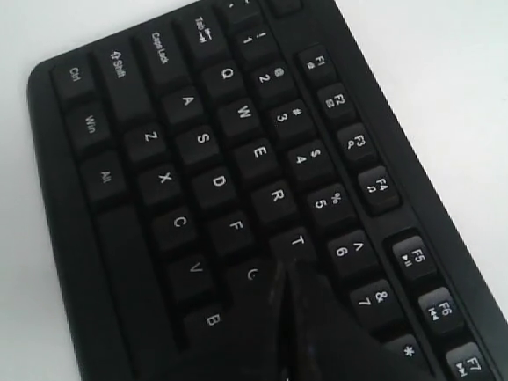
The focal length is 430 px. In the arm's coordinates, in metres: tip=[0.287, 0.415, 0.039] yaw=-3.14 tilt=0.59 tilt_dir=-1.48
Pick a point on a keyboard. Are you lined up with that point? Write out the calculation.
Keyboard: pixel (217, 138)
Spot straight below the gripper: (288, 311)
Offset right in the picture ≈ -0.029 m
Offset up in the picture ≈ 0.066 m
Picture right, in the arm's axes = (cos(yaw), sin(yaw)) = (cos(-3.14), sin(-3.14)) = (-1.000, -0.002)
Picture up, in the arm's axes = (-sin(yaw), cos(yaw)) = (0.002, -1.000)
Move = offset right · picture right + offset up · picture up = -0.029 · (-1.000, -0.002) + 0.066 · (0.002, -1.000) = (0.029, -0.066) m
New position = tip + move = (0.287, 0.415) + (0.029, -0.066) = (0.316, 0.349) m
Distance to move = √(0.029² + (-0.066)²) = 0.072 m
Lined up (within 0.02 m)? 0.072 ≥ 0.02, so no
